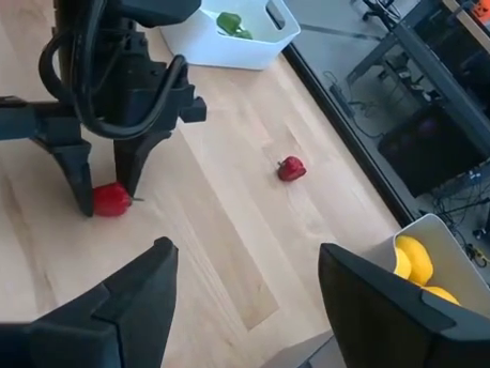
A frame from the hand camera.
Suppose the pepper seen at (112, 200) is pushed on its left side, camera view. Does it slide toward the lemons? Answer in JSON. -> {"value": "yes"}
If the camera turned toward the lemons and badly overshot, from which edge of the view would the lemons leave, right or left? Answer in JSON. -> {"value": "left"}
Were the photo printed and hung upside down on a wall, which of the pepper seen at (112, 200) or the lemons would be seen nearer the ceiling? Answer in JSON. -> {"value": "the lemons"}
